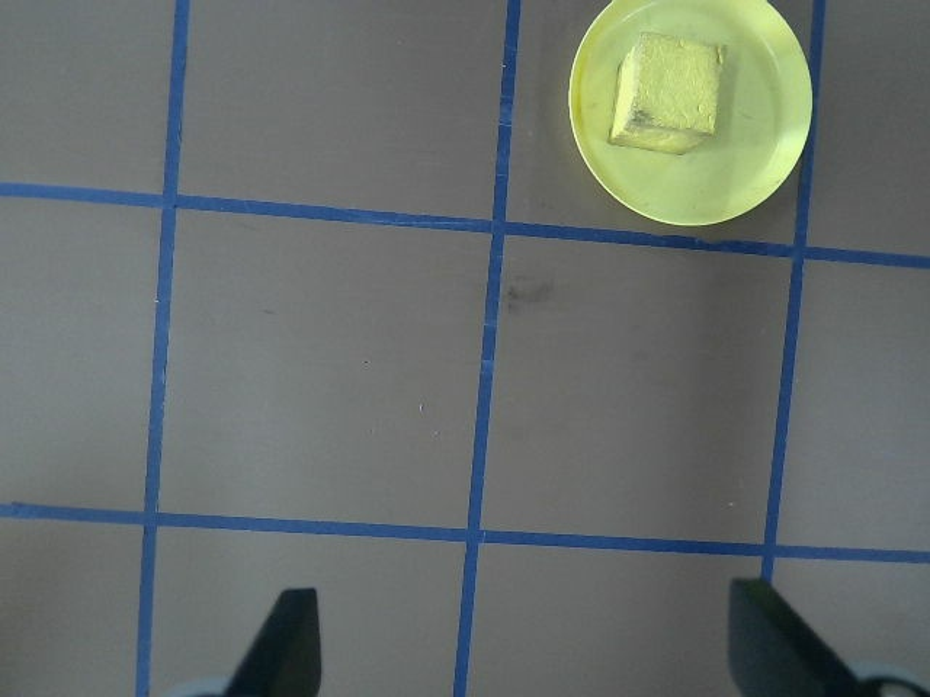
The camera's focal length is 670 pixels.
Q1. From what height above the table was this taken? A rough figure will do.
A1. 509 mm.

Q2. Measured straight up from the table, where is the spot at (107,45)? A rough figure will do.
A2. 0 mm.

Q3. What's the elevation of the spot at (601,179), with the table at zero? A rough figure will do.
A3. 20 mm.

